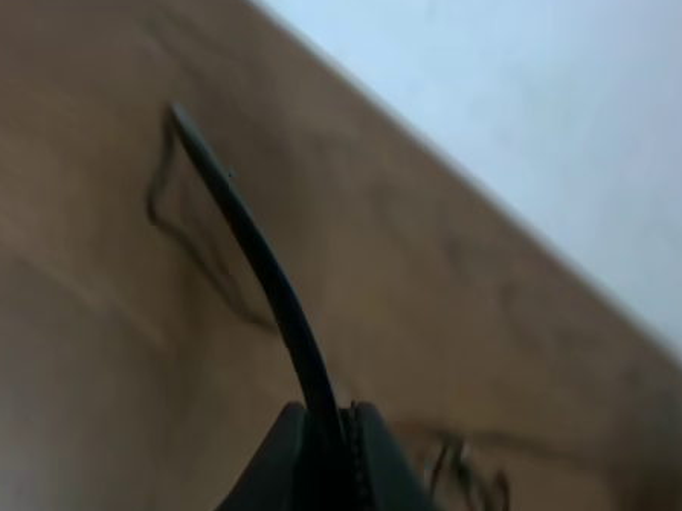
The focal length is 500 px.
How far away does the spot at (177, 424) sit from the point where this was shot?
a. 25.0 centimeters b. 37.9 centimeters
b.
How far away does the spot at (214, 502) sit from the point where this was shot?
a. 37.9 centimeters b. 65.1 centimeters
a.
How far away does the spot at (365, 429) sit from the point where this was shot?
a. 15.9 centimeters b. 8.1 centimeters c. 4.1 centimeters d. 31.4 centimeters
b.
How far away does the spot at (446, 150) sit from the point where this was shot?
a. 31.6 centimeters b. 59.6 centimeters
b.
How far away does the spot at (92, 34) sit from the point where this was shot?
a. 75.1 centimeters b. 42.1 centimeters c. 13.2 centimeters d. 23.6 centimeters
b.
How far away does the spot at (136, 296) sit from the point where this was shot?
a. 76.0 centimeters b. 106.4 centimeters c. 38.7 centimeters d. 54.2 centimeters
c.
